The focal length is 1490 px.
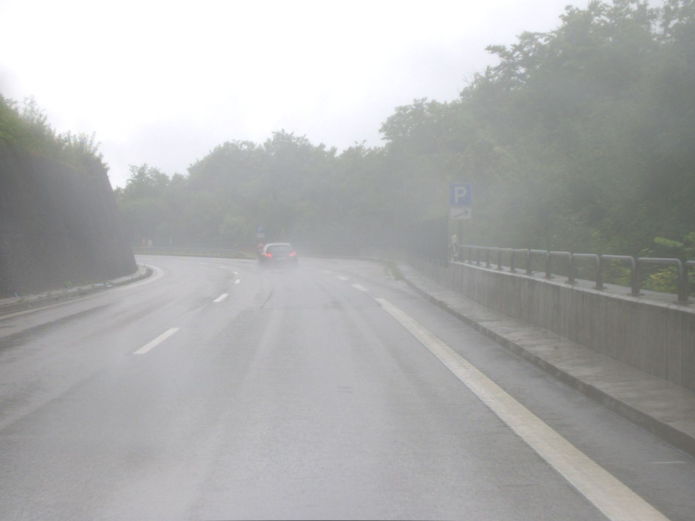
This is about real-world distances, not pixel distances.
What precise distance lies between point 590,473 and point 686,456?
98 cm

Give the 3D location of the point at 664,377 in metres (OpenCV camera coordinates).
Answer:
(3.02, 1.10, 14.26)

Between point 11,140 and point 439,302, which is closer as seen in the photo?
point 439,302

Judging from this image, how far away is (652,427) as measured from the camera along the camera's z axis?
39.0ft

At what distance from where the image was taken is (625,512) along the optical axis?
8.36 metres

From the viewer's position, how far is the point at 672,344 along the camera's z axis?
1413 centimetres

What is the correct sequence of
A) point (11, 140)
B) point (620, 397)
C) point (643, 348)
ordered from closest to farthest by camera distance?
point (620, 397) < point (643, 348) < point (11, 140)

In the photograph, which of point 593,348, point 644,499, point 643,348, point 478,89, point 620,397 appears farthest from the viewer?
point 478,89

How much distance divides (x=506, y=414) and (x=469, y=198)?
5637 mm

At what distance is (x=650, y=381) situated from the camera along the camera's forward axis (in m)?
14.2

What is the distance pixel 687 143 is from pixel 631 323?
13284 millimetres

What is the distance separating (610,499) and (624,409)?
13.9ft

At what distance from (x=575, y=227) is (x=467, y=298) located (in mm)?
5851

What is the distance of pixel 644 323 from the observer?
15.5m

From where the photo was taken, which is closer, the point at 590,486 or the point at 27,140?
the point at 590,486

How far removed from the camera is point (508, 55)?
3821 centimetres

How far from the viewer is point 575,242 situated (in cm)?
4372

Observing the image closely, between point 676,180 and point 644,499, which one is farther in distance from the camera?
point 676,180

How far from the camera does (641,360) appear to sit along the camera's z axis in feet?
50.8

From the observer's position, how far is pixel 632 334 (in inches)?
626

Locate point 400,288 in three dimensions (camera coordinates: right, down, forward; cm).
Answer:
(139, 71, 3877)

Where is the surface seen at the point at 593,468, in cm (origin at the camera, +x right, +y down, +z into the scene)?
(164, 137, 994)

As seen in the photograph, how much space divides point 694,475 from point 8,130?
39.6 m
